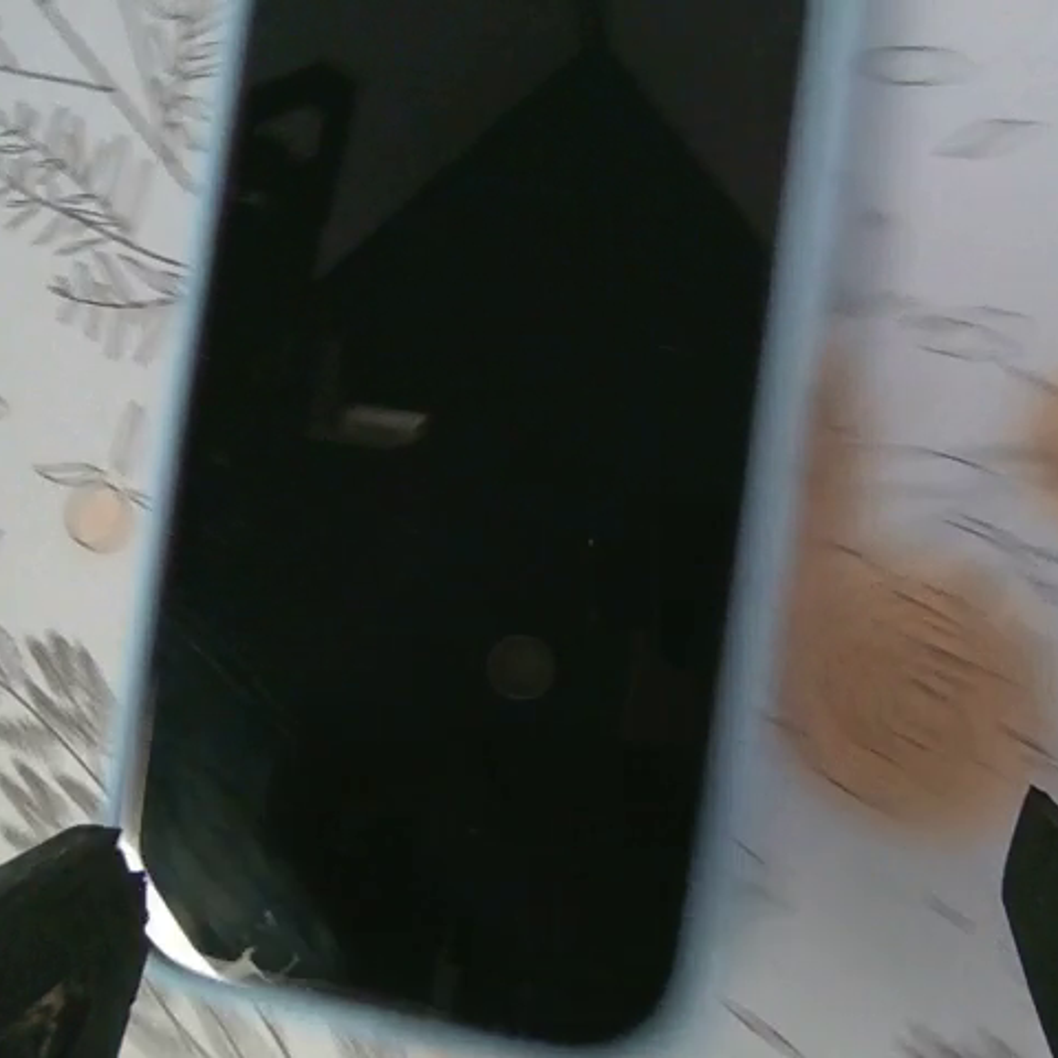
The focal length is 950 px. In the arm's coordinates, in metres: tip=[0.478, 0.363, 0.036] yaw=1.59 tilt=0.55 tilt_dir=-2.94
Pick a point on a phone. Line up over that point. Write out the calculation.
Phone: pixel (457, 682)
Going straight down, the gripper lands at: (614, 834)
Gap right in the image ~ -0.020 m
Gap up in the image ~ 0.018 m
Image right, in the arm's axes = (cos(yaw), sin(yaw)) = (cos(1.59), sin(1.59)) = (-0.019, 1.000)
Image up, in the arm's axes = (-sin(yaw), cos(yaw)) = (-1.000, -0.019)
Move = gap right * image right + gap up * image up = -0.020 * (-0.019, 1.000) + 0.018 * (-1.000, -0.019) = (-0.018, -0.020) m
New position = tip + move = (0.478, 0.363) + (-0.018, -0.020) = (0.460, 0.343) m
Distance to move = sqrt((-0.018)**2 + (-0.020)**2) = 0.027 m
Lined up before moving (within 0.02 m)? 0.027 >= 0.02, so no
